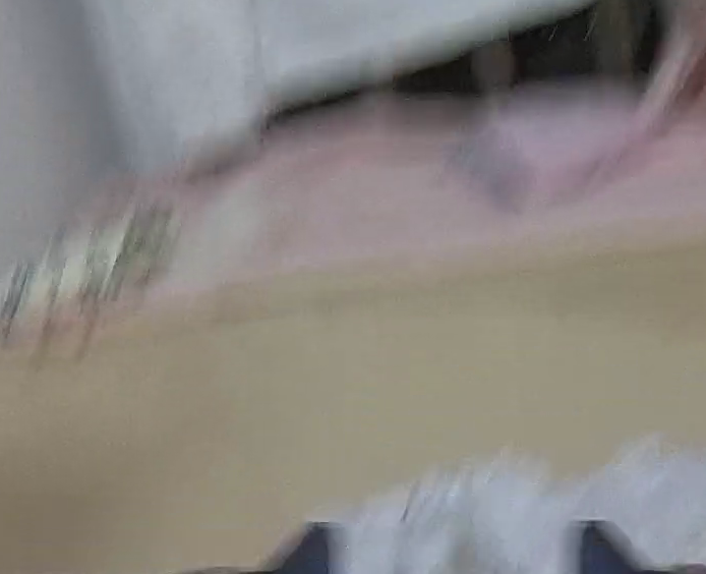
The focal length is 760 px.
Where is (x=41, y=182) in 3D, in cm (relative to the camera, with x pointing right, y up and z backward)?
(-38.6, 13.3, -88.0)

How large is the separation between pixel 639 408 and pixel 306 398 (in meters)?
0.170

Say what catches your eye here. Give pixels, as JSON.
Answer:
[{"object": "crumpled floral cloth", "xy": [510, 540]}]

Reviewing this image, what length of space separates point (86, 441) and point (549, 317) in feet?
0.891

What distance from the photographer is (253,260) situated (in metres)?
0.603

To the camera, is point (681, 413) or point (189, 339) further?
point (189, 339)

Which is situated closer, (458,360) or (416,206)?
(458,360)

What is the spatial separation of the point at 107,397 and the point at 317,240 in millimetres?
210

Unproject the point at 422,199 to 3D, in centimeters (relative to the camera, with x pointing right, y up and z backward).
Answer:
(5.7, 7.2, -62.6)

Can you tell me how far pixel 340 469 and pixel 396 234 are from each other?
0.924 feet

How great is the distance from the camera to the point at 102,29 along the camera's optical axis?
1001mm

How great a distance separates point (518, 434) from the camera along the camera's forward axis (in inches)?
12.01

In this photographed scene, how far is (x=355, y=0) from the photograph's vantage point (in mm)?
743

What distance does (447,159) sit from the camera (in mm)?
686

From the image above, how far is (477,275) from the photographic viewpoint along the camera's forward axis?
0.481 metres

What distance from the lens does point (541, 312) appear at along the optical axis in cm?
40.7

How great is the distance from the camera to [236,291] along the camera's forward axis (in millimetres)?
578

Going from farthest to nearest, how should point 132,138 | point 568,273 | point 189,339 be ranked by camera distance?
1. point 132,138
2. point 189,339
3. point 568,273
